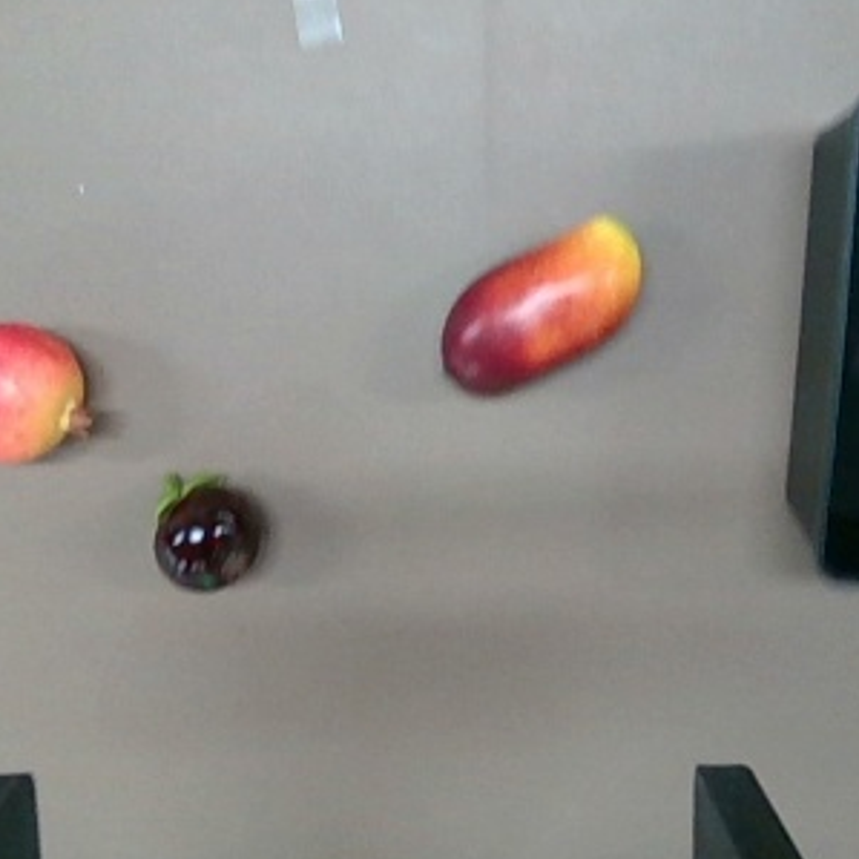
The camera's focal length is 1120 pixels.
Is the dark fruit at (205, 535) or the red round fruit at (10, 395) longer in real life?
Answer: The red round fruit
With the mango-shaped fruit at (538, 305) as the fixed target, is the dark fruit at (205, 535) moved down or up in the image?
Answer: Up
In terms of width, is the mango-shaped fruit at (538, 305) smaller than 100 mm?
Answer: Yes
Answer up or down. In the frame, which way is the red round fruit at (10, 395) from the dark fruit at (205, 535)?
Answer: Up
For the box at (823, 334), the stationary target, which direction must the red round fruit at (10, 395) be moved horizontally in the image?
Answer: Right
What camera-frame translation would place the box at (823, 334) exactly where the dark fruit at (205, 535) is (left/right, up/down, forward/back)? [millimeters]
Answer: Left by 323 mm, down by 108 mm, forward by 31 mm
